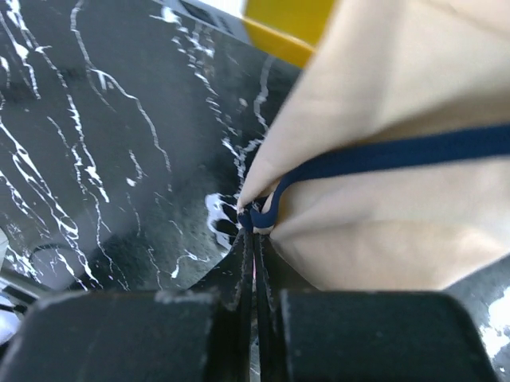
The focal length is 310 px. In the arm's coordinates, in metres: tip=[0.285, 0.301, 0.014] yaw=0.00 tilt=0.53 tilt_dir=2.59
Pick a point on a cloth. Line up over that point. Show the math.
Cloth: pixel (399, 69)
Spot straight below the gripper: (259, 228)
Offset right in the picture ≈ 0.047 m
Offset up in the picture ≈ 0.081 m
Picture right, in the arm's axes = (cos(yaw), sin(yaw)) = (cos(0.00), sin(0.00)) = (1.000, 0.000)
Picture up, in the arm's axes = (-sin(yaw), cos(yaw)) = (0.000, 1.000)
Move = offset right * picture right + offset up * picture up = 0.047 * (1.000, 0.000) + 0.081 * (0.000, 1.000) = (0.047, 0.081) m
Target = tip + move = (0.285, 0.301) + (0.047, 0.081) = (0.332, 0.382) m
Distance to move = sqrt(0.047^2 + 0.081^2) = 0.094 m
Lined up before moving (within 0.02 m)? 0.094 >= 0.02, so no
